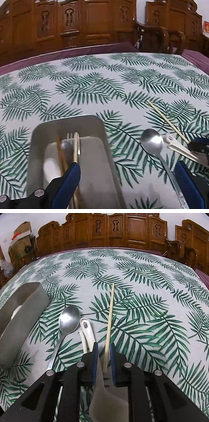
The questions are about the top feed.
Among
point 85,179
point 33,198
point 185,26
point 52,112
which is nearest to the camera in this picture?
point 33,198

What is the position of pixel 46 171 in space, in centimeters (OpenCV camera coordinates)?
(-9.7, 10.2, 19.8)

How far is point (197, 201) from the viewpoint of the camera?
5.7cm

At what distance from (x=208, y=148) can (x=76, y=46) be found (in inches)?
49.14

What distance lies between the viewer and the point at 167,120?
295 millimetres

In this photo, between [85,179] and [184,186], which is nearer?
[184,186]

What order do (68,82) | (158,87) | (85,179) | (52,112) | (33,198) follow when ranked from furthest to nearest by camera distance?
(68,82), (158,87), (52,112), (85,179), (33,198)

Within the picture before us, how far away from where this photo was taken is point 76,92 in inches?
15.71

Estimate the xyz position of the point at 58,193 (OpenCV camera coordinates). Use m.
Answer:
(-0.032, 0.054, 0.075)

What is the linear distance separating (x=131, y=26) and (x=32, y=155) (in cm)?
132.2

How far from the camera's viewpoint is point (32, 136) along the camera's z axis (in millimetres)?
207

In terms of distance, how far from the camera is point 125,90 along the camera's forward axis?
0.401 m

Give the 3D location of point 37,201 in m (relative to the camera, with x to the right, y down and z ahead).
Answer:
(-0.042, 0.054, 0.063)

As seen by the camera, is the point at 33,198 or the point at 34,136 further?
the point at 34,136

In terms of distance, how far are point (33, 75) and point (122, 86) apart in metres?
0.363

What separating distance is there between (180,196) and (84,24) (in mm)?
1326

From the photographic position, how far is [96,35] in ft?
3.876

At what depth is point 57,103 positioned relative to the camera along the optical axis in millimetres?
365

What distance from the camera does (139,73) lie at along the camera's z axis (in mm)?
488

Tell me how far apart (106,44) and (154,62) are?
2.414 feet

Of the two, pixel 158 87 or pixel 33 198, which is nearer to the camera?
pixel 33 198

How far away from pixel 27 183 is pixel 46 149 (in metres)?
0.102

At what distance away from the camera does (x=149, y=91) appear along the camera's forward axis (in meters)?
0.396
